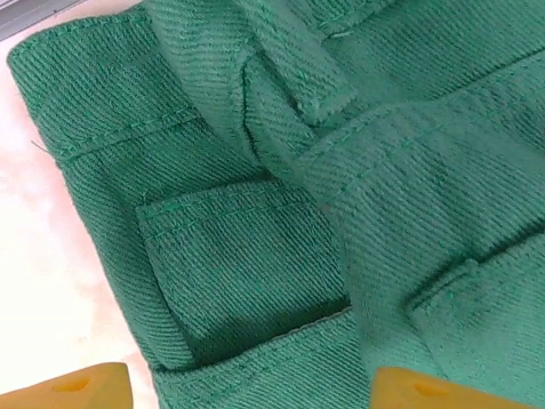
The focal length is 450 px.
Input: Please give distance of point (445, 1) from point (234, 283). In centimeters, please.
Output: 9.7 cm
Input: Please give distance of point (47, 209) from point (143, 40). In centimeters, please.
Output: 5.7 cm
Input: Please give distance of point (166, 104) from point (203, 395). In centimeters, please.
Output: 8.1 cm
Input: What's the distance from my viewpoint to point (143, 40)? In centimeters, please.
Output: 12.3 cm
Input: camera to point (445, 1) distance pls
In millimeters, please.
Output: 127 mm
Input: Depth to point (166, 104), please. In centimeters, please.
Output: 12.1 cm
